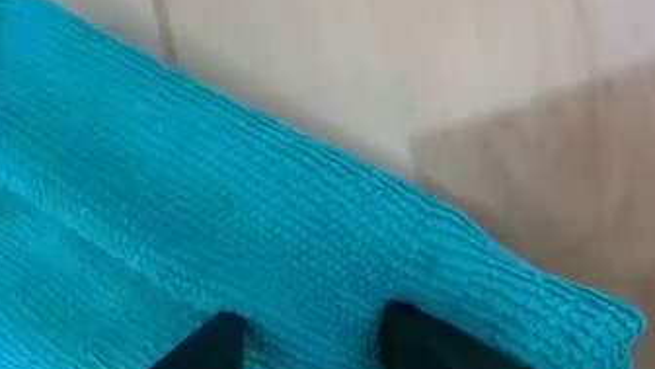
Prompt: Quick one: lateral offset from the jaws to the teal towel at pixel (213, 239) (inches)?
Response: 0.7 inches to the left

Prompt: Which vertical way does the arm shift, in its camera's picture, to aim straight at the teal towel at pixel (213, 239)?
[A] down
[B] up
Response: [B]

Prompt: Depth reading at the teal towel at pixel (213, 239)?
[A] 4.1 inches
[B] 9.0 inches
Response: [A]

